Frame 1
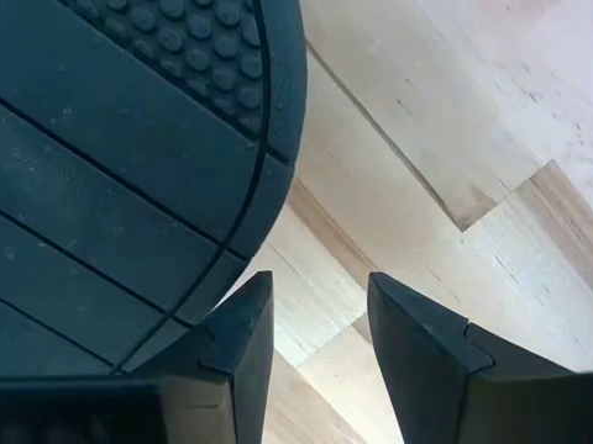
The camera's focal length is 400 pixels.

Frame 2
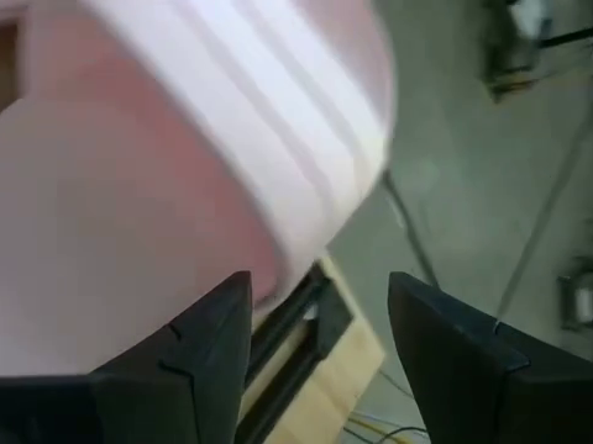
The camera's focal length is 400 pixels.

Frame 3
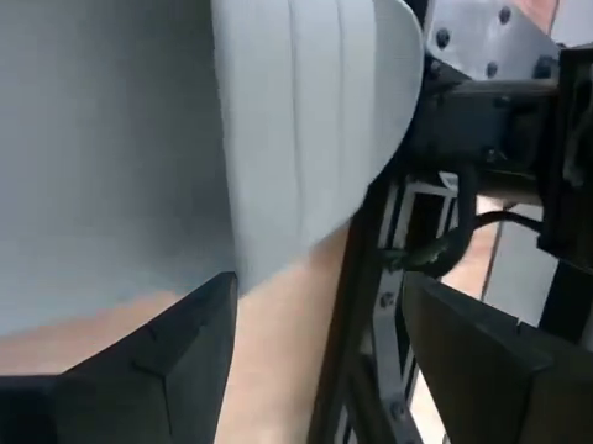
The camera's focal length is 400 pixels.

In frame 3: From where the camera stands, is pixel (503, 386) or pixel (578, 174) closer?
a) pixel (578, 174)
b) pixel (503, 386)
b

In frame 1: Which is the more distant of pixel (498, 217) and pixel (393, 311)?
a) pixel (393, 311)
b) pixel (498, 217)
b

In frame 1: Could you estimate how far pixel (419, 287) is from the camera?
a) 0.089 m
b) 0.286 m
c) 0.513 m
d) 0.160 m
d

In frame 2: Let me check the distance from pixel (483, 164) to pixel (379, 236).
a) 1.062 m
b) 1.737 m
a

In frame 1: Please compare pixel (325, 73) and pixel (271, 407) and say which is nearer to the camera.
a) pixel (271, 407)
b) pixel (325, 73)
b

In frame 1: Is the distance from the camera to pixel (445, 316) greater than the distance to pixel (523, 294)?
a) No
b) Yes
a

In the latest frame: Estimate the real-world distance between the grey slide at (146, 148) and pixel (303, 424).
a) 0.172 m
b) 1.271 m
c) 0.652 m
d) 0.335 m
a

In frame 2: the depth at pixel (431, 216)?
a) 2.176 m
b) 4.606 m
a

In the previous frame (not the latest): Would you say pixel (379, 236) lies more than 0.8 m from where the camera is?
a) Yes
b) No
a

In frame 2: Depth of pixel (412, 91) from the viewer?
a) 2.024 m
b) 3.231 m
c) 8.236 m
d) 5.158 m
a

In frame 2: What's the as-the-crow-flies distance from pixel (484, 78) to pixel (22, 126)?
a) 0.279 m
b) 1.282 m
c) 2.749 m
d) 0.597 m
c

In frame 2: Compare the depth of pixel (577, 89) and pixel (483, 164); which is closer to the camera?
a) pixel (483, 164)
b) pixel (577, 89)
a

